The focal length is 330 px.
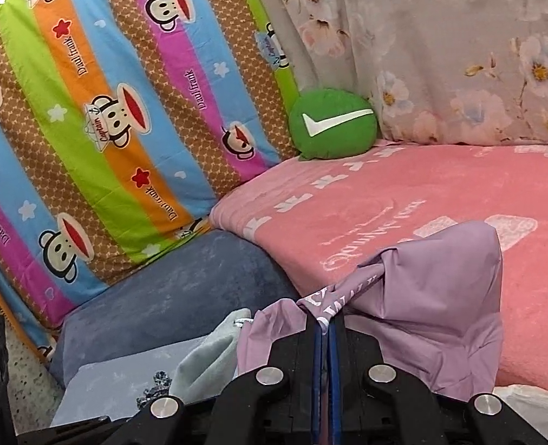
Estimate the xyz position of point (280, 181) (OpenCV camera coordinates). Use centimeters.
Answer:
(2.2, -15.1, 122.7)

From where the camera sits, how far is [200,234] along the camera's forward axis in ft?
4.131

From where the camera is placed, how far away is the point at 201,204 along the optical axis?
4.035 ft

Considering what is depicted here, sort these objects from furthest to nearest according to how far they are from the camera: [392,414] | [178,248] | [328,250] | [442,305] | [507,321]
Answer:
[178,248], [328,250], [507,321], [442,305], [392,414]

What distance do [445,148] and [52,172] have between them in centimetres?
125.8

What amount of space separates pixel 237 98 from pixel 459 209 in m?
0.893

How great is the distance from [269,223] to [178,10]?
845 millimetres

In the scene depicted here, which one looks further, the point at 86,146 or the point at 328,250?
the point at 86,146

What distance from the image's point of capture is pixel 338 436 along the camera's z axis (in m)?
0.064

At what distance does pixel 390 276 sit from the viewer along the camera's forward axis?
0.410 feet

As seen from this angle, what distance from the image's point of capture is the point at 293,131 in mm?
1343

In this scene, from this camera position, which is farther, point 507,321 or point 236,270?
point 236,270

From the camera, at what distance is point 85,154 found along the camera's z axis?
945 mm

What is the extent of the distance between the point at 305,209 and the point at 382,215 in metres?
0.241

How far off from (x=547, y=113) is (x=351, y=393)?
3.106ft

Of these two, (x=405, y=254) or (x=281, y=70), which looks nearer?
(x=405, y=254)

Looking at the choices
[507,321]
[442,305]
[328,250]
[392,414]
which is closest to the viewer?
[392,414]

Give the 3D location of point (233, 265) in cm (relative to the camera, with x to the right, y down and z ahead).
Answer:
(-11.4, 11.9, 93.4)

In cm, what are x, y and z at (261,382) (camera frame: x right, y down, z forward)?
(-0.4, 3.9, 7.6)

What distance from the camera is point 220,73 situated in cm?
114.0

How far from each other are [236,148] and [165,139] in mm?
276

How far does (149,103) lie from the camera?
1.020 m

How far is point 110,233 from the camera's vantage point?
1.052 meters
